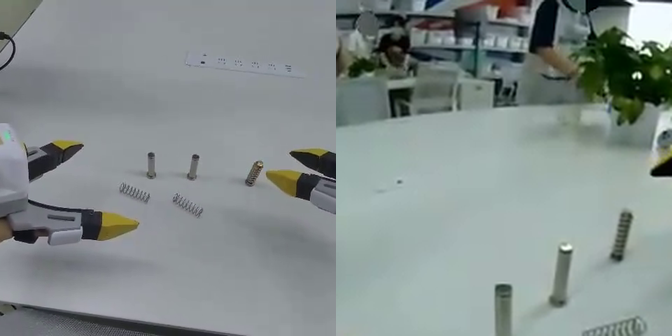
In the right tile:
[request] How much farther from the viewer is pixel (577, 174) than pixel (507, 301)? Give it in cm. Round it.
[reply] Approx. 39 centimetres.
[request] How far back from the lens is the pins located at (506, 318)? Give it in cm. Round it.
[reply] Approx. 20 centimetres.
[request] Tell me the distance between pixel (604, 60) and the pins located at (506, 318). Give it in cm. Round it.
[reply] Approx. 80 centimetres.
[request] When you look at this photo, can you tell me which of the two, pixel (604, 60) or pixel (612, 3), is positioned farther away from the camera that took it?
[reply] Pixel (612, 3).
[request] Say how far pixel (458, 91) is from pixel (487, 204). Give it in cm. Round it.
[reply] Approx. 261 centimetres.
